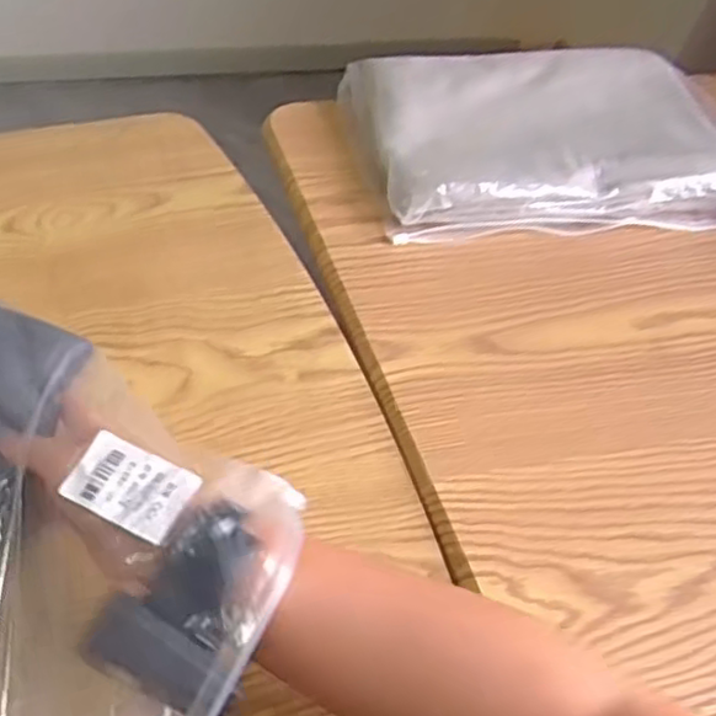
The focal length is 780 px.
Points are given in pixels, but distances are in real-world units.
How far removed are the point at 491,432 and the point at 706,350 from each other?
0.209 meters

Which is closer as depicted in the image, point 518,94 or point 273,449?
point 273,449

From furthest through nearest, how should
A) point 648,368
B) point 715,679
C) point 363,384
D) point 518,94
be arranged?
point 518,94 > point 648,368 > point 363,384 > point 715,679

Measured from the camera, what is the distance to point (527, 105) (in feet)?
2.520

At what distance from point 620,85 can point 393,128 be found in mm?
231

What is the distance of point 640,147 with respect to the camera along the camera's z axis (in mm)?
723

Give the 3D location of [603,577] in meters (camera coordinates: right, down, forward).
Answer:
(0.139, 0.135, 0.508)

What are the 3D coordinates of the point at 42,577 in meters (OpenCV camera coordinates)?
(-0.159, 0.111, 0.360)

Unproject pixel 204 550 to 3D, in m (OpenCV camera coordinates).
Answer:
(-0.070, 0.087, 0.339)

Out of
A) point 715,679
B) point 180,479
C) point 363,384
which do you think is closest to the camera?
point 180,479

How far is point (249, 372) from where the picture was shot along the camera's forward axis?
0.553 m

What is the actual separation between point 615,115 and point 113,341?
1.635ft

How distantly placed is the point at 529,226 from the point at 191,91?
200.5cm

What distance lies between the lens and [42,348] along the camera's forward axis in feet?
1.389

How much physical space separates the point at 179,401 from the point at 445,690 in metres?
0.268

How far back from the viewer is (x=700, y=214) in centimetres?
78.4

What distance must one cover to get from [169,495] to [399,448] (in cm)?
22.0

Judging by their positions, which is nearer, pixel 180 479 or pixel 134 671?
pixel 134 671

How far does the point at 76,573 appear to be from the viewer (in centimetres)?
36.9

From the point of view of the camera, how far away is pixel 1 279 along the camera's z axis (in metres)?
0.555

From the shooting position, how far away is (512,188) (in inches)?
26.78

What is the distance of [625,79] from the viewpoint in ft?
2.701
